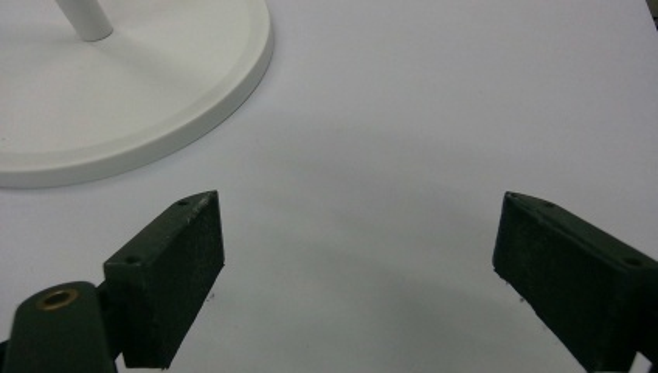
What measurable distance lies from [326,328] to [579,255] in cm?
7.9

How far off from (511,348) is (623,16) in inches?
9.89

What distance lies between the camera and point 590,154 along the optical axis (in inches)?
6.34

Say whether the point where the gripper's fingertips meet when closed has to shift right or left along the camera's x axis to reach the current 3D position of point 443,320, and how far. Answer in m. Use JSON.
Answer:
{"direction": "right", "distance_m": 0.031}

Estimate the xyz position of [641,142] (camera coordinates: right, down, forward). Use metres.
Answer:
(0.156, -0.022, 0.167)

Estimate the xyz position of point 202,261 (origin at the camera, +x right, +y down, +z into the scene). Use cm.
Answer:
(-3.1, 1.8, 8.2)

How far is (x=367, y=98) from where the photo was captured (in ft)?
0.59

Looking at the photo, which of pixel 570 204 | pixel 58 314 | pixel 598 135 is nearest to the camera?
pixel 58 314

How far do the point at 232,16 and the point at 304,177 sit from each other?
0.12 m

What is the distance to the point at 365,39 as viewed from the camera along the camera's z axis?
208 mm

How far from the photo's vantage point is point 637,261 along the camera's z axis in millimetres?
61

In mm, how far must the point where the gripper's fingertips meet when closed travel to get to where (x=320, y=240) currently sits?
28

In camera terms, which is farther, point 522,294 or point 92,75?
point 92,75

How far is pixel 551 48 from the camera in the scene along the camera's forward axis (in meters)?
0.21

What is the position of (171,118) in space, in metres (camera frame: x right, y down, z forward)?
(-0.073, -0.031, 0.157)

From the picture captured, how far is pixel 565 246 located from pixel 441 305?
0.06 metres

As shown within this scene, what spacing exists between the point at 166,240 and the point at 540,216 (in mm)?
82

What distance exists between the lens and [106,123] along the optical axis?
0.16 metres

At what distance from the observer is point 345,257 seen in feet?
0.43

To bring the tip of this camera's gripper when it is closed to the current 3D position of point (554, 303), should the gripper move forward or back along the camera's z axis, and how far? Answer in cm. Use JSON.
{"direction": "back", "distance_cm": 3.9}

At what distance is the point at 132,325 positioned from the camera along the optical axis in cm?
6.3

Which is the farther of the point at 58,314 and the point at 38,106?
the point at 38,106

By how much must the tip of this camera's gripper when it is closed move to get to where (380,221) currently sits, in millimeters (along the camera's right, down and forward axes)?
(13, 8, 27)

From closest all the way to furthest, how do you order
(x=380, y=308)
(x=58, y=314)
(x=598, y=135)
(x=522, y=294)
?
(x=58, y=314) < (x=522, y=294) < (x=380, y=308) < (x=598, y=135)

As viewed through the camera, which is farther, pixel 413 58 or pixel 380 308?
pixel 413 58

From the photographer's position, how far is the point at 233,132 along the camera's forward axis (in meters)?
0.16

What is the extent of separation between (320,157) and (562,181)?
0.11m
